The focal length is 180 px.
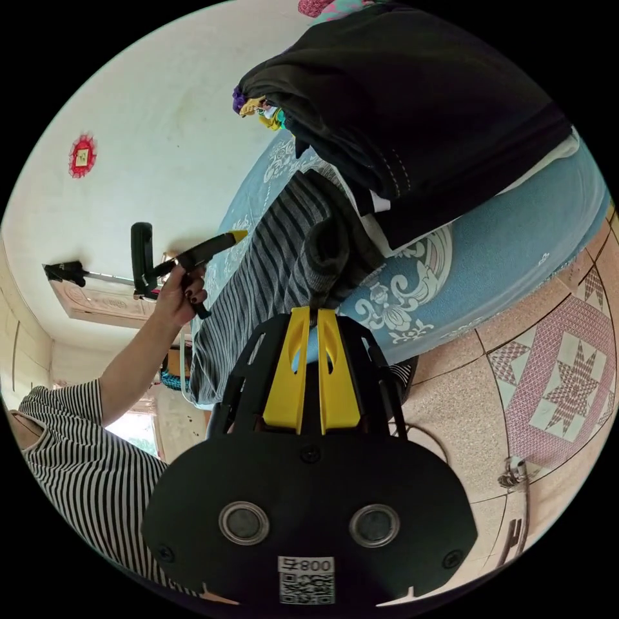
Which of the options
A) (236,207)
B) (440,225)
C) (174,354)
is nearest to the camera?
(440,225)

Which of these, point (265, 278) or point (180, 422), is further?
point (180, 422)

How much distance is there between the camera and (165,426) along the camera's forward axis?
174.2 centimetres

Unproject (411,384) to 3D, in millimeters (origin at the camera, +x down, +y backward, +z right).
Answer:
(248, -564, 357)

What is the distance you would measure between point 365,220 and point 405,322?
111mm

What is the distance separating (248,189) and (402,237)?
680 millimetres

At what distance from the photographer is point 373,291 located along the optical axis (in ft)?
0.586

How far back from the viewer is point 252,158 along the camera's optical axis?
1.916ft

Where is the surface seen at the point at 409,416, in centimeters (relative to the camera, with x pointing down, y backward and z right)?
(37.7, -55.7, 36.9)

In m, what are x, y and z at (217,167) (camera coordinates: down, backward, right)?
(-0.650, -0.572, -0.413)

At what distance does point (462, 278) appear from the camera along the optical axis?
0.129 m

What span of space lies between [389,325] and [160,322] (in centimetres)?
34.8

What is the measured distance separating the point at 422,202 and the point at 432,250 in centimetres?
5.0

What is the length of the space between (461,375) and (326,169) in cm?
66.7

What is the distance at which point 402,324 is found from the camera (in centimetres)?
17.8

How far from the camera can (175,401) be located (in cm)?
201.7

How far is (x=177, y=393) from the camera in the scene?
6.890ft

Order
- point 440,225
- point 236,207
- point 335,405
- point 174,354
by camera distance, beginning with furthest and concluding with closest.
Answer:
point 174,354
point 236,207
point 440,225
point 335,405

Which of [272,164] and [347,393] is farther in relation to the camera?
[272,164]

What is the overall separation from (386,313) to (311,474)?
0.165 m

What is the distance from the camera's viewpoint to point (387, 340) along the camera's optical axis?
198 mm

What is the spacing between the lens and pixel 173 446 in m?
1.676

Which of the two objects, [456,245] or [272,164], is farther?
[272,164]
